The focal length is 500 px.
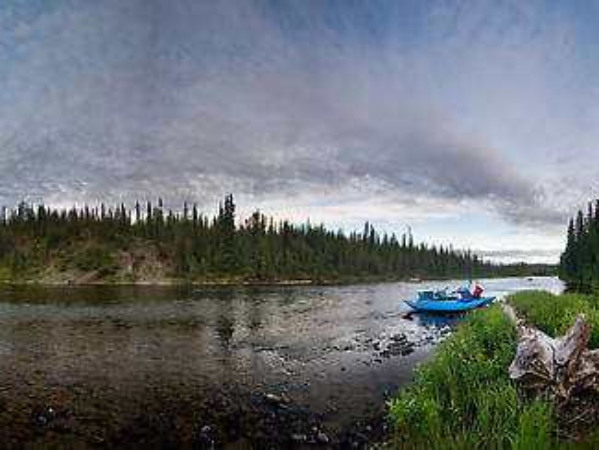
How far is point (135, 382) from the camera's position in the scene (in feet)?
51.2

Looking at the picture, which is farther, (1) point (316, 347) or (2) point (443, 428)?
(1) point (316, 347)

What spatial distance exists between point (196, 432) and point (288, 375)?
625 centimetres

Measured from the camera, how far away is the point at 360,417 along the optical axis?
1251cm

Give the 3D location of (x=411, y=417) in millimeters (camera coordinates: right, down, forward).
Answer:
(2193, 3910, 10316)

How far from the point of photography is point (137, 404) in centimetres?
1320

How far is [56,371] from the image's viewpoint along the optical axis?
55.0 feet

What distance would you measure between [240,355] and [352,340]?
6.85 m

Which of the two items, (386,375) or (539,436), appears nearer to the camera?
(539,436)

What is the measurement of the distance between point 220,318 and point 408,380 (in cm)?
2367

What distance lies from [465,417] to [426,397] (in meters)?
1.19

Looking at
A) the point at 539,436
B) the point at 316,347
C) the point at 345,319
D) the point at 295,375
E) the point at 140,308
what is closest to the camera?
the point at 539,436

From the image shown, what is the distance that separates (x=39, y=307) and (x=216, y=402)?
128 ft

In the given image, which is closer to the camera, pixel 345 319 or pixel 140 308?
pixel 345 319

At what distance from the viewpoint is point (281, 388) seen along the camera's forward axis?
15.3 meters

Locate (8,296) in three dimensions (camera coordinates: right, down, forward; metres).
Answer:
(-38.01, 9.21, 61.73)

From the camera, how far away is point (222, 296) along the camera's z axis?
68268 millimetres

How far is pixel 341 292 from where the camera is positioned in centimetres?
7989

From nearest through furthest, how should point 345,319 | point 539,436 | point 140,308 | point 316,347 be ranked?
point 539,436, point 316,347, point 345,319, point 140,308

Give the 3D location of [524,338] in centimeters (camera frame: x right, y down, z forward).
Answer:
(483, 249, 1136)

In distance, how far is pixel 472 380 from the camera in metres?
11.4

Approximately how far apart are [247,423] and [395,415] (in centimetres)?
370

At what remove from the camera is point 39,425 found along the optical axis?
11202 millimetres
